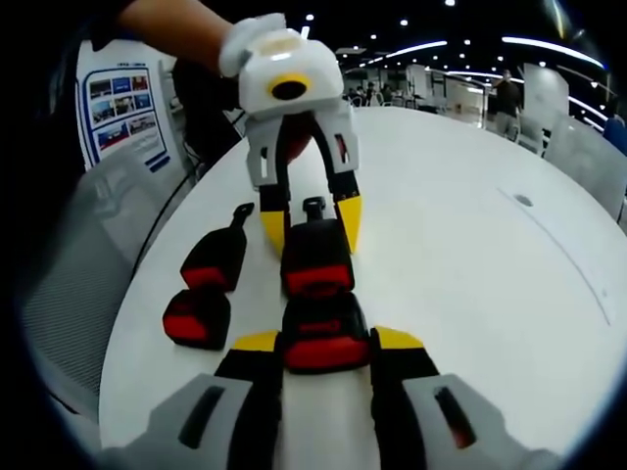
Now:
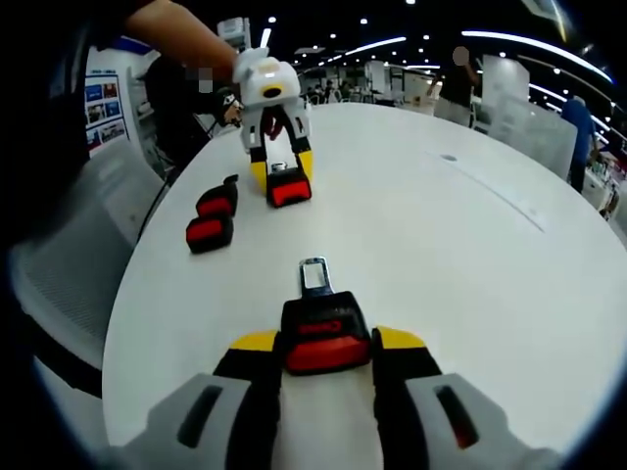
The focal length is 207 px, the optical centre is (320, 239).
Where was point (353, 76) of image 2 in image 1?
[394, 80]
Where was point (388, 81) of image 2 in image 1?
[430, 86]
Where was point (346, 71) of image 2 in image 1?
[387, 74]
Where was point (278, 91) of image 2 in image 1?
[301, 88]
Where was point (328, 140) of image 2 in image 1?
[376, 157]
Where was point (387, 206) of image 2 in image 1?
[462, 302]
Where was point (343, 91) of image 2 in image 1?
[385, 94]
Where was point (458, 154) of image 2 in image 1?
[527, 191]
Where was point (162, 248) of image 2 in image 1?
[150, 307]
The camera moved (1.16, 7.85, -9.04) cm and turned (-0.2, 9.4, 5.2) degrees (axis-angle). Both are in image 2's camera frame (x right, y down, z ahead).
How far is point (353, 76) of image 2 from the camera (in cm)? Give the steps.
Match in image 1: (394, 80)
Lens distortion: too large to triangulate
Depth ≈ 439.2 cm
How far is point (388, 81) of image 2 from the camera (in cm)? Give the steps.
Match in image 1: (430, 86)
Lens distortion: too large to triangulate
Depth ≈ 423.7 cm
